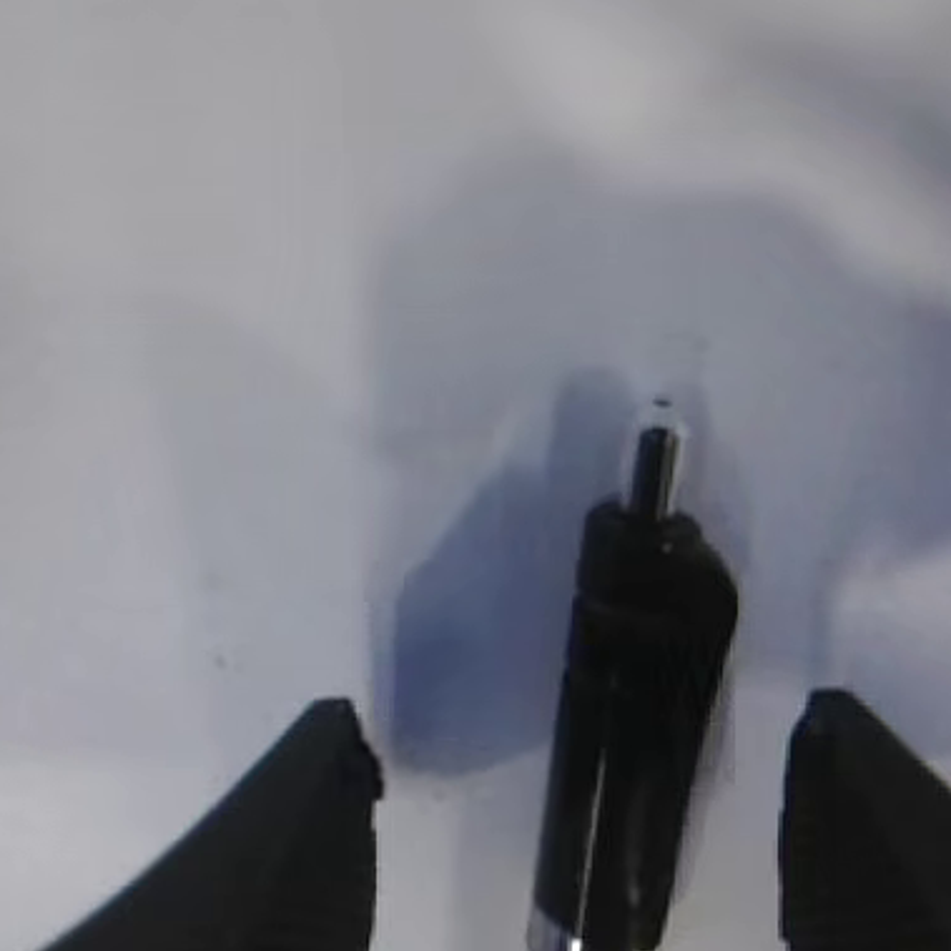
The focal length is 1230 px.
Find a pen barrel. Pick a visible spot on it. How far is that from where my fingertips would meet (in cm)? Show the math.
Where the fingertips would meet: at (568, 730), depth ≈ 12.1 cm
Pen barrel: at (626, 749), depth ≈ 12.1 cm
Forward = object depth - fingertip depth = 12.1 - 12.1 = 0.0 cm
Right of the fingertips ≈ 0.6 cm
Down from the fingertips ≈ 0.2 cm
Straight-line distance = √(forward² + right² + down²) = √(0.0² + 0.6² + 0.2²) = 0.6 cm
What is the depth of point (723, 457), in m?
0.121
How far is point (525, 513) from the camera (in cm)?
12.3
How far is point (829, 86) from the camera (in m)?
0.111
